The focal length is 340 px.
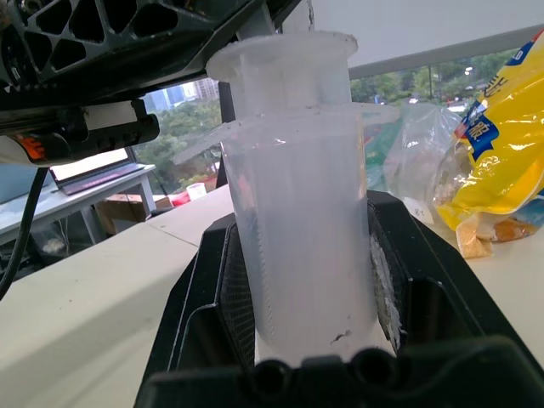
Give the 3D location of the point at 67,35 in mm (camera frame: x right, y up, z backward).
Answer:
(-43, 36, -71)

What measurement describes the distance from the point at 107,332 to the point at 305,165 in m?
0.317

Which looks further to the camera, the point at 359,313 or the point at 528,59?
the point at 528,59

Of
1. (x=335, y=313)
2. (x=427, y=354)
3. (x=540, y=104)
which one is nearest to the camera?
(x=427, y=354)

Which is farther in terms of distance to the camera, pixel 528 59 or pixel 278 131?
pixel 528 59

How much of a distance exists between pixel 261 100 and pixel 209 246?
34mm

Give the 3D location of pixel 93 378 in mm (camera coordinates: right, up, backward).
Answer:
(-137, -138, -261)

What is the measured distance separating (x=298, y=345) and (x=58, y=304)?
15.11 inches

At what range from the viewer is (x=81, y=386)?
0.837 feet

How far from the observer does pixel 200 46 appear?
70 millimetres

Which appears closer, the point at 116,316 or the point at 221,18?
the point at 221,18

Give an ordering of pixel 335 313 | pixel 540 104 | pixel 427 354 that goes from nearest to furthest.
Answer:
pixel 427 354
pixel 335 313
pixel 540 104

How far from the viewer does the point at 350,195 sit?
0.243 ft

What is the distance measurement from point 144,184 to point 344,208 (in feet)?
3.676

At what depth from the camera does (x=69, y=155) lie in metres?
0.110

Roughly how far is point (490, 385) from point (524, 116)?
1.000 ft

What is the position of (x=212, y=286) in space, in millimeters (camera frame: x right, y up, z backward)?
(-11, -16, -64)

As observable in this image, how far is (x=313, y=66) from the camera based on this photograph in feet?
0.233

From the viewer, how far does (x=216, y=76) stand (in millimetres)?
77

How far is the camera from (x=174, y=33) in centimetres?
6.8

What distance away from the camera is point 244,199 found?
7.6 centimetres

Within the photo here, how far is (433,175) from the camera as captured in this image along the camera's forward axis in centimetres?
35.2
